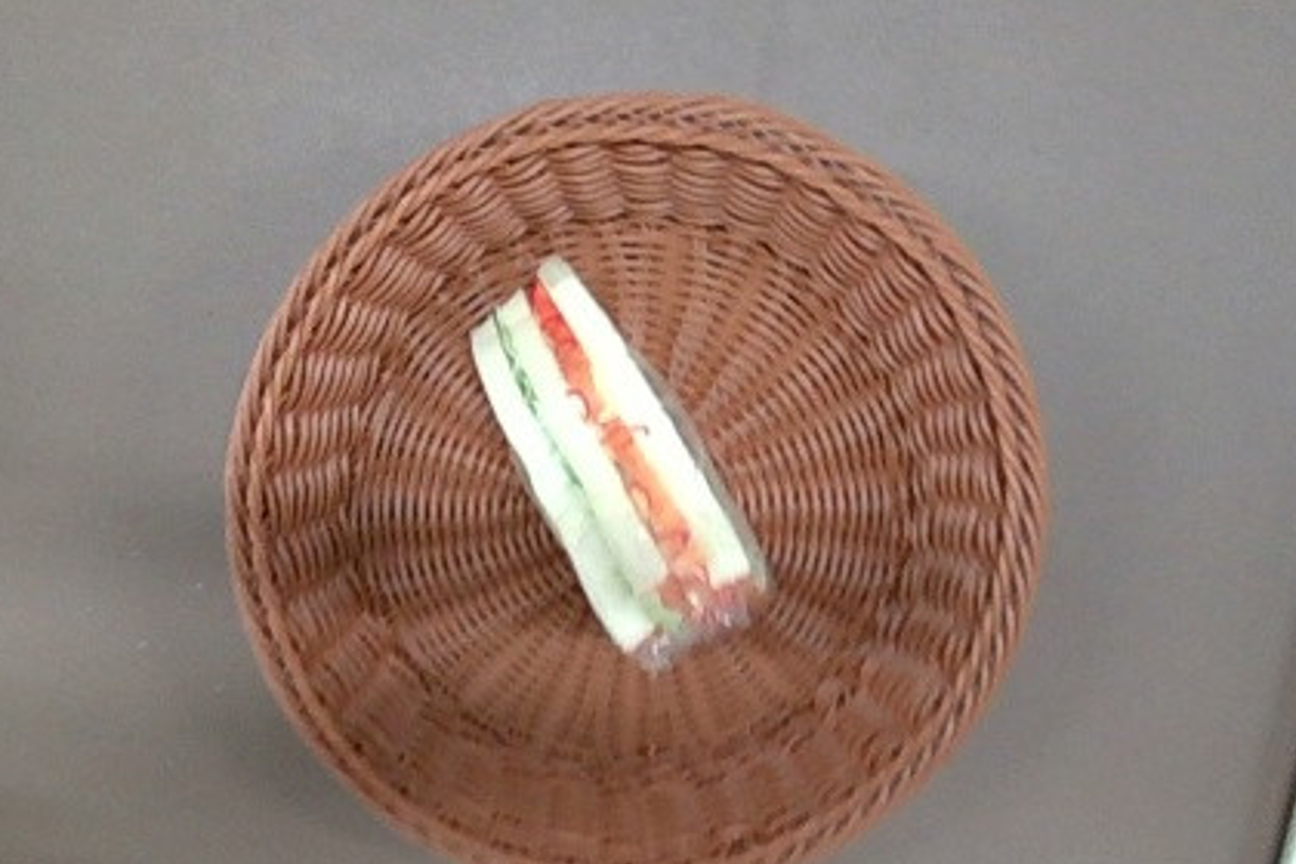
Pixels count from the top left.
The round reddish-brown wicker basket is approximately 0.289 m in width.
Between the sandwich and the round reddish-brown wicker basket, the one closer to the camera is the sandwich.
